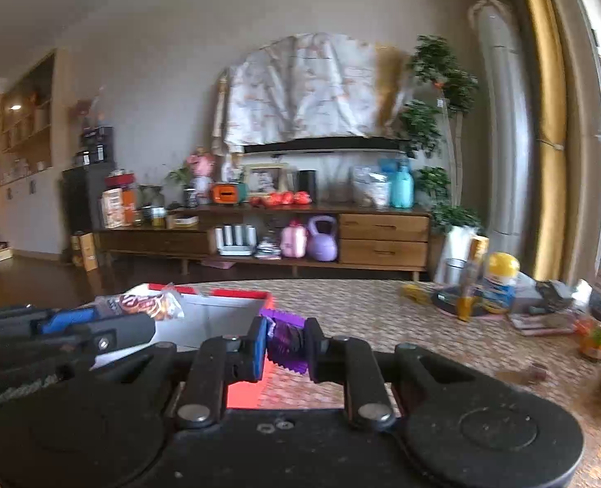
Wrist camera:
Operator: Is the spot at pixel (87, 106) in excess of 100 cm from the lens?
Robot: yep
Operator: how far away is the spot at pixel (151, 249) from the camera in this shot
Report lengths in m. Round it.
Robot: 2.04 m
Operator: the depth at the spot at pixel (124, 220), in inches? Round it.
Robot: 86 in
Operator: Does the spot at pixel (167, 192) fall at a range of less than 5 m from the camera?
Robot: yep
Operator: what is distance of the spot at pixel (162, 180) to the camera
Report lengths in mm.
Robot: 2222 mm
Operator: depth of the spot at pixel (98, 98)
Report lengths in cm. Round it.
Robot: 215 cm
